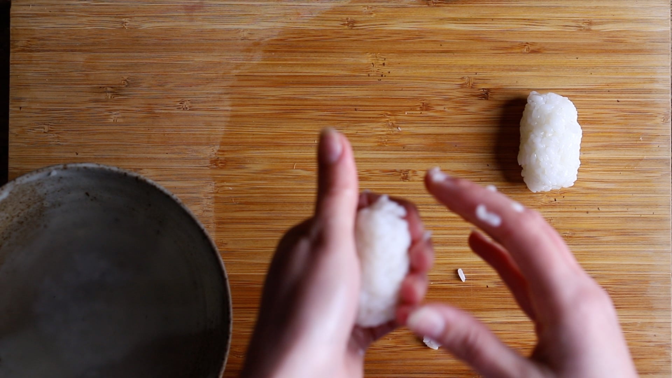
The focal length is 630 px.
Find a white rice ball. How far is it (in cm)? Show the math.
Location: (382, 259)
Edges: (376, 325), (386, 196)
Span in pixels = √((386 − 376)² + (325 − 196)²) = 129 px
True span ≈ 5.7 cm
Distance = focal length × true span ÷ span in pixels = 630 × 5.7 ÷ 129 = 27.8 cm
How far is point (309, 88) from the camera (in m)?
0.360
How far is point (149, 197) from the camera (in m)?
0.307
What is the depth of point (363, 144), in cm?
36.0
